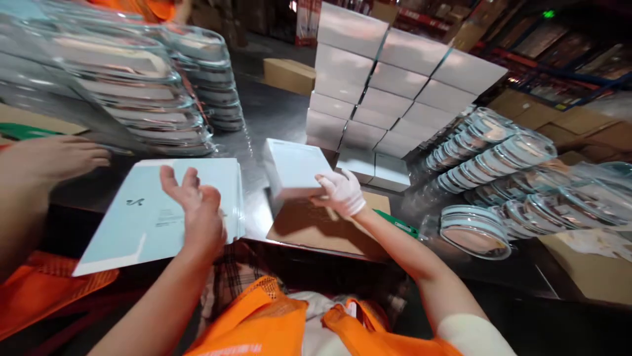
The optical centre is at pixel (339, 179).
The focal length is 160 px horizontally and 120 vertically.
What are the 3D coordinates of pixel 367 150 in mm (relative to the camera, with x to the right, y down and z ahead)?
(113, -156, 641)

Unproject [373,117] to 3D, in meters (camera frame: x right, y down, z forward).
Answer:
(0.109, -0.262, 0.503)

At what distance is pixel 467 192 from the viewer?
692mm

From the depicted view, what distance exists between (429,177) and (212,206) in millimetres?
881

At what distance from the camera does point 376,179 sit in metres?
0.55

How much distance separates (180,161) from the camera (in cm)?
40.9

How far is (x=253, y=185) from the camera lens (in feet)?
1.62

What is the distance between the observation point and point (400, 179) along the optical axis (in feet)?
1.82

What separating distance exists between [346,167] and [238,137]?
19.70 inches

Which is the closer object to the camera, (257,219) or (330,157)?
(257,219)

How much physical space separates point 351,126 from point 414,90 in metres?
0.21

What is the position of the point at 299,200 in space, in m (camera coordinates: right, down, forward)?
(-0.117, 0.085, 0.466)

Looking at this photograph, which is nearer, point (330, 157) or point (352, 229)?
point (352, 229)

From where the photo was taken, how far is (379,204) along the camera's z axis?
53.1 centimetres

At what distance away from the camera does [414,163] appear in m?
0.94

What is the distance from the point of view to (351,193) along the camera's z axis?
0.34 meters

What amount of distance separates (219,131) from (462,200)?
1.12 m

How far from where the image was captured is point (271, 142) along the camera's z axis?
34.6cm

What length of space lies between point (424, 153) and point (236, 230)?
3.302ft

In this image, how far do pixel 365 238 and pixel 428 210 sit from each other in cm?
52.0
